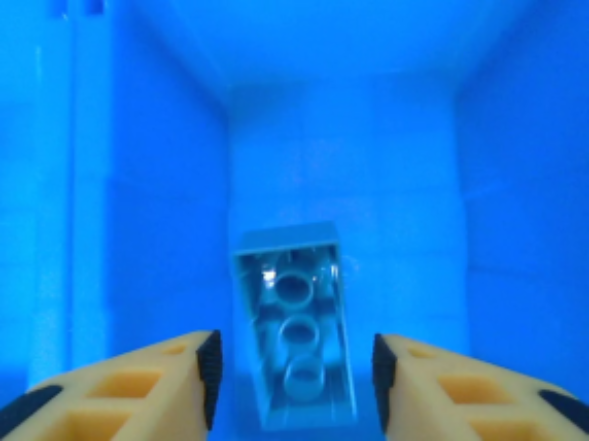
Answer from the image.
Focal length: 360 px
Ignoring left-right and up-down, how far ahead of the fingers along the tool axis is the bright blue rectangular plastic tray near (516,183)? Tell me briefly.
Approximately 61 mm.
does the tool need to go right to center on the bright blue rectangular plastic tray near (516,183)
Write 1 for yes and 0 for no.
1
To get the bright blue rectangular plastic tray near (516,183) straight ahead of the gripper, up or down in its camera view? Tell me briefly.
Should be up.
